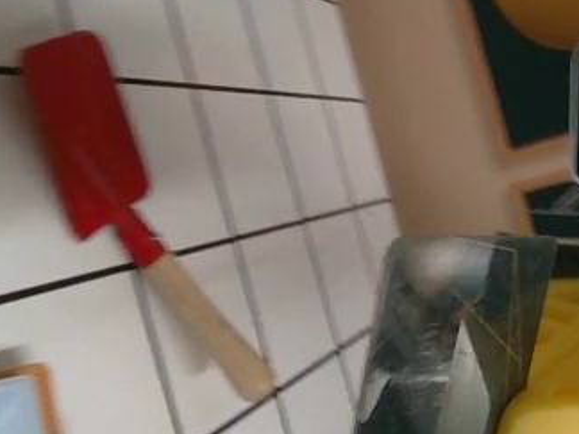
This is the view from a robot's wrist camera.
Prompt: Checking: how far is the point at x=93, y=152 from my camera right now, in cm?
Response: 33.7cm

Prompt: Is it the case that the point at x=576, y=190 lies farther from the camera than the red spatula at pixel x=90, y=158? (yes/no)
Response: yes

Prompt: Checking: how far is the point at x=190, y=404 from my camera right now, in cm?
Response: 36.7cm

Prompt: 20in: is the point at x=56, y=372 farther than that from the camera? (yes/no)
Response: no

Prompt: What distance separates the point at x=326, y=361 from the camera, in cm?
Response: 51.2cm

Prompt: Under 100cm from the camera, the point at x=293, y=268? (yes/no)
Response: yes

